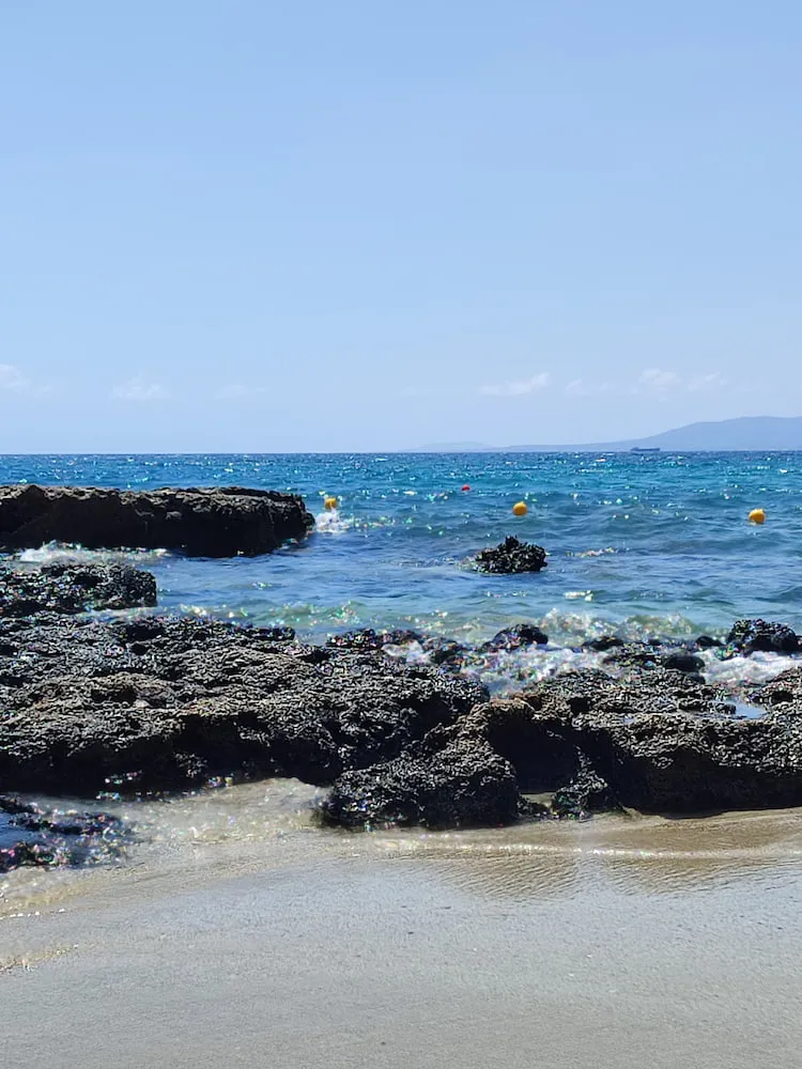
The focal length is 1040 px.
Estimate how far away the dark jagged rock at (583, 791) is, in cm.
549.6
